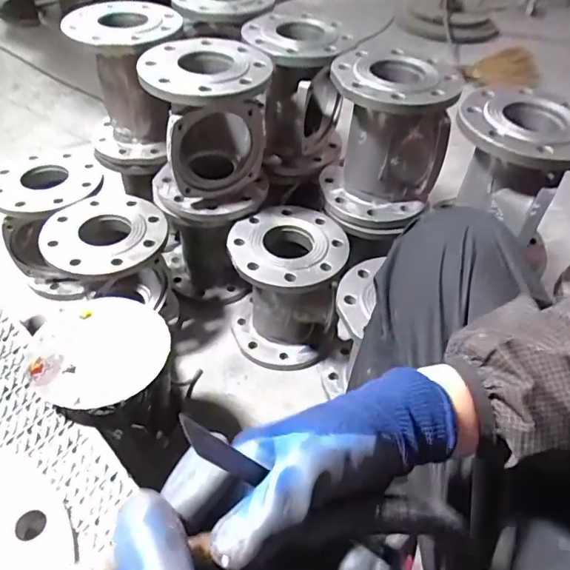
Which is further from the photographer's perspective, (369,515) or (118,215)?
(118,215)

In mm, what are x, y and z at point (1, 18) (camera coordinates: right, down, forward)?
(-1071, -1006, 1857)

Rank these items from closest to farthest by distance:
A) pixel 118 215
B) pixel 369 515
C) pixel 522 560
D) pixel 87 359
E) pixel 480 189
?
pixel 369 515
pixel 522 560
pixel 87 359
pixel 480 189
pixel 118 215

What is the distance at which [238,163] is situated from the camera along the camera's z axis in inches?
35.44

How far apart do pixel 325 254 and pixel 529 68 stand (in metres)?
1.447

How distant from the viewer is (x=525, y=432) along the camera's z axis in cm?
29.2

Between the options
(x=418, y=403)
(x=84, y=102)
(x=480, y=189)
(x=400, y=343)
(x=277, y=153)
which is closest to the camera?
(x=418, y=403)

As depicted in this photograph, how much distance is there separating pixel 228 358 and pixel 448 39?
5.396 feet

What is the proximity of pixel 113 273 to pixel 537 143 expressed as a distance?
0.608m

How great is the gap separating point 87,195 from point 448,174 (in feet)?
3.380

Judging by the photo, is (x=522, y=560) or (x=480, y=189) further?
(x=480, y=189)

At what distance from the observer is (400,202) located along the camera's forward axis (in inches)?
33.84

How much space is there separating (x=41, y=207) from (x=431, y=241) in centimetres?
66.2

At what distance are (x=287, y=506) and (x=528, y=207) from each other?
57.8cm

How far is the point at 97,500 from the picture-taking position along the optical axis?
0.529m

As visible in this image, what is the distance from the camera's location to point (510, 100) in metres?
0.686

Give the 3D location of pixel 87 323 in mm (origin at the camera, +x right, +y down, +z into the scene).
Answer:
(-259, 50, 646)

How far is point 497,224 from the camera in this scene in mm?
453

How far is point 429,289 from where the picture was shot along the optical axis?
0.486 meters

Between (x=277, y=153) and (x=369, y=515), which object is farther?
(x=277, y=153)

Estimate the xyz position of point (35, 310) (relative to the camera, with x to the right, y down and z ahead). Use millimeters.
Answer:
(-487, 50, 963)

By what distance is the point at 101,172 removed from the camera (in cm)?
92.7

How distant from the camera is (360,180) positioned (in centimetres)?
93.8
